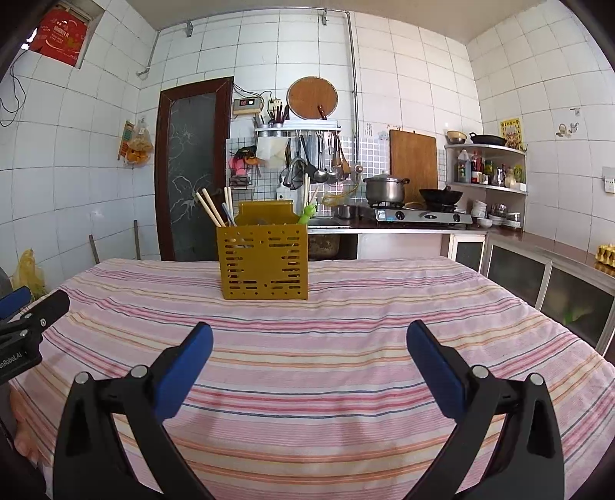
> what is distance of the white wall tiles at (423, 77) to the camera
147.8 cm
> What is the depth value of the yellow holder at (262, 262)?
39.1 cm
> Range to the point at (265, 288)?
40.3 cm
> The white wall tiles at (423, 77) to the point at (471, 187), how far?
108.9 cm
